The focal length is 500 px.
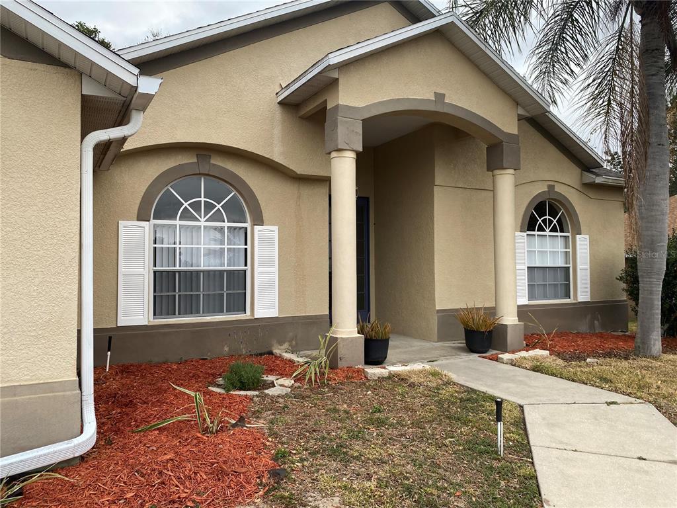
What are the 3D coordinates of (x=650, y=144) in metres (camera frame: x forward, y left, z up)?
(8.16, -5.14, 1.80)

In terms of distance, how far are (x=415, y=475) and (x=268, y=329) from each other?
487cm

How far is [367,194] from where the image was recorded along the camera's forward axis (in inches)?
437

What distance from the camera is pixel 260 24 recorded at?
8.15 m

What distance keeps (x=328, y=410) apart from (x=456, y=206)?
18.9ft

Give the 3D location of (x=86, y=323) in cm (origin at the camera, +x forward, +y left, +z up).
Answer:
(410, 209, -58)

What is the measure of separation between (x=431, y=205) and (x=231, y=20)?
15.6ft

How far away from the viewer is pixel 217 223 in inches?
318

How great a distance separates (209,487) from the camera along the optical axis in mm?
3447

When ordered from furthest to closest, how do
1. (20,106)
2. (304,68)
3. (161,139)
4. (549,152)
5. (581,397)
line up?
(549,152)
(304,68)
(161,139)
(581,397)
(20,106)

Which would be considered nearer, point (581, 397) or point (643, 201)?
point (581, 397)

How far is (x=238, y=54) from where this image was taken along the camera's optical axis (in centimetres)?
803

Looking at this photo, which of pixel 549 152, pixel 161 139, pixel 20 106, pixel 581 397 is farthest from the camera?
pixel 549 152

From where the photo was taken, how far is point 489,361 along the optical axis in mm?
7793

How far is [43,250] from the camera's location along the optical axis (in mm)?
3777

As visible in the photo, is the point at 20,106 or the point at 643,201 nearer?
the point at 20,106

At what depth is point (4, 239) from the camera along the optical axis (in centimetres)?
363

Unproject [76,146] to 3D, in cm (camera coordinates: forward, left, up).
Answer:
(393, 208, 85)

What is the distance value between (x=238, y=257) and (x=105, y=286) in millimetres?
2078

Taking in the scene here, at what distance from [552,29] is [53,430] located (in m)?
9.97

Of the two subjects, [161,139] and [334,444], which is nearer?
[334,444]

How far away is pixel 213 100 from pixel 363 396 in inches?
198

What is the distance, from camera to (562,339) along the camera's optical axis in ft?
32.5
